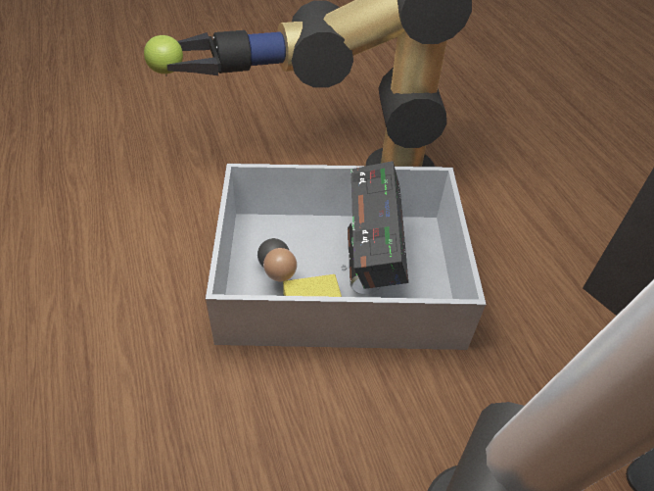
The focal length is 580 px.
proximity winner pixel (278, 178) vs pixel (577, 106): pixel (278, 178)
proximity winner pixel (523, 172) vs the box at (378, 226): the box at (378, 226)
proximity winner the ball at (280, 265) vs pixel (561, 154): the ball at (280, 265)
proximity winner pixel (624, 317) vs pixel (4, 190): pixel (624, 317)
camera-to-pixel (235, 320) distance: 86.5 cm
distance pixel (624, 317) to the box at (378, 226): 52.5 cm
